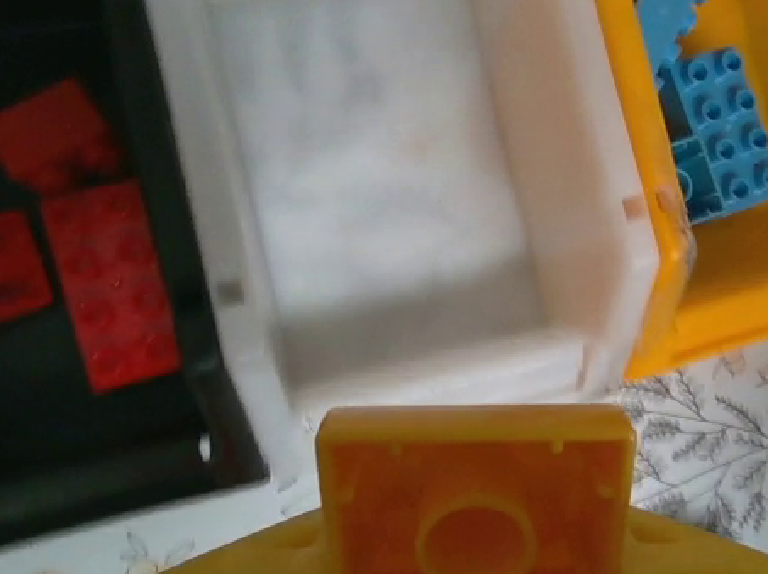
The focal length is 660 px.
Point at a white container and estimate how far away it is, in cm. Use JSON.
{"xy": [414, 188], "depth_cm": 25.2}
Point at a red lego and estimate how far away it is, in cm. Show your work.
Location: (99, 227)
Endpoints: (88, 189), (137, 380)
Span in the image = √((137 − 88)² + (380 − 189)²) = 197 px
Physical span ≈ 6.3 cm
Depth = focal length × physical span / span in the image = 660 × 6.3 / 197 = 21.1 cm
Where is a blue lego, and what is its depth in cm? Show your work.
Location: (719, 134)
Endpoints: (697, 55), (740, 211)
Span in the image = √((740 − 697)² + (211 − 55)²) = 162 px
Physical span ≈ 6.2 cm
Depth = focal length × physical span / span in the image = 660 × 6.2 / 162 = 25.3 cm
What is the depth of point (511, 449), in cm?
6.6
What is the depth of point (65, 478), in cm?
18.2
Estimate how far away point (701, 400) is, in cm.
27.3
